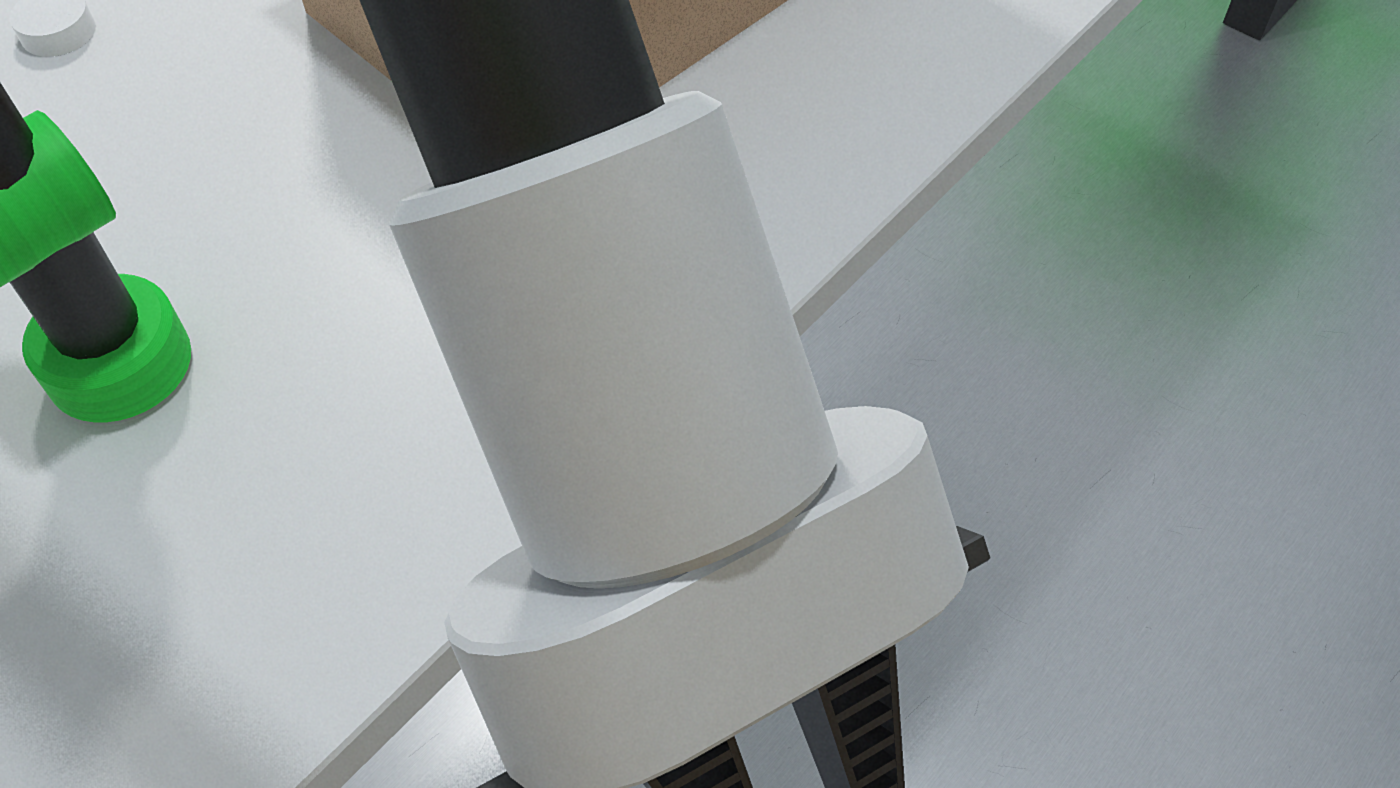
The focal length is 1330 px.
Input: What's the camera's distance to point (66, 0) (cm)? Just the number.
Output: 78.9
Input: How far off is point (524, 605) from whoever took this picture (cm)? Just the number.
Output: 22.4
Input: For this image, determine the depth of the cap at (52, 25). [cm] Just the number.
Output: 77.6
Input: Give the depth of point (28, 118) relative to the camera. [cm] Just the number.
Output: 55.0
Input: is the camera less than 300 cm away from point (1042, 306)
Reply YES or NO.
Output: YES
